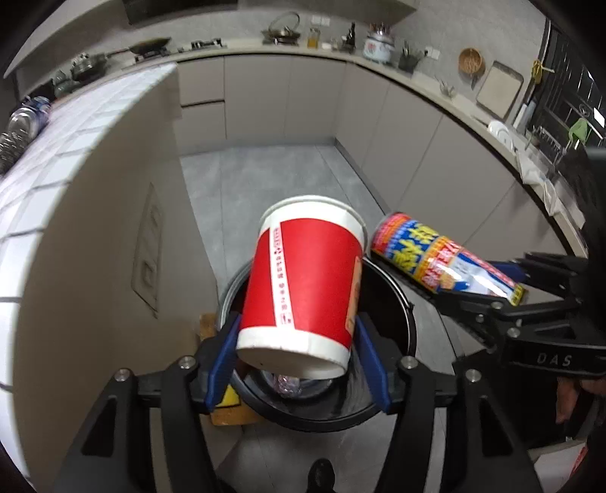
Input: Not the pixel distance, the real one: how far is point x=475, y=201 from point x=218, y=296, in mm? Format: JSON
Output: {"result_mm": 1116}
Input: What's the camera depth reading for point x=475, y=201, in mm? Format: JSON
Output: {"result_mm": 664}
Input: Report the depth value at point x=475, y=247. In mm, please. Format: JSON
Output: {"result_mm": 704}
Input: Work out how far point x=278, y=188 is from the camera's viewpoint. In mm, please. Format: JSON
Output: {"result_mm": 1356}
